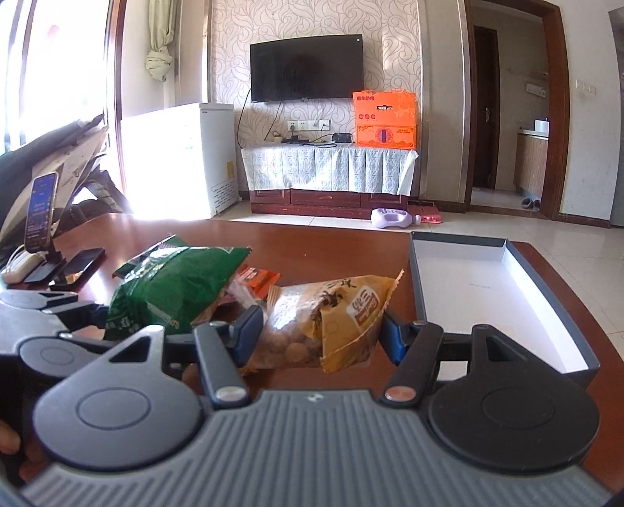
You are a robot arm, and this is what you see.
### What distance separates the spot at (302, 111) from the camera? Give it in cm. Tell me briefly.
The camera depth at the spot at (302, 111) is 221 cm.

### Could you tell me how far apart the spot at (215, 270) and the spot at (143, 208) really are? Give it in cm. Reply in plain English.
Straight-line distance, the spot at (215, 270) to the spot at (143, 208): 240 cm.

### Quick sanity check: the open grey-blue box near (511, 254) more than 60 cm out from the camera? Return a boolean.
false

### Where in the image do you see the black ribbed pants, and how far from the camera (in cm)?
I can't see the black ribbed pants here.

